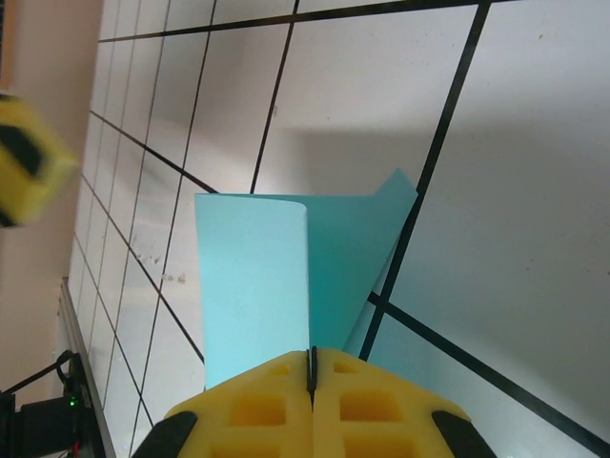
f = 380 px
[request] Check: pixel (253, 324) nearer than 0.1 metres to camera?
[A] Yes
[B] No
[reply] [B] No
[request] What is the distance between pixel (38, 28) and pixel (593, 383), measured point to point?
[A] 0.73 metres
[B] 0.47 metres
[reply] [A] 0.73 metres
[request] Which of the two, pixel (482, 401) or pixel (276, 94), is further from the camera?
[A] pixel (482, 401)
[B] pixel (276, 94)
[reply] [B] pixel (276, 94)
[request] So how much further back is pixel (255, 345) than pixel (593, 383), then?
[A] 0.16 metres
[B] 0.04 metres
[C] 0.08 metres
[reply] [B] 0.04 metres
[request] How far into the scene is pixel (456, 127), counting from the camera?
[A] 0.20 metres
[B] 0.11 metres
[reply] [B] 0.11 metres
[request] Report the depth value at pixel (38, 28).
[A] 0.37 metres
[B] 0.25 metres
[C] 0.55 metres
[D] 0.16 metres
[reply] [C] 0.55 metres
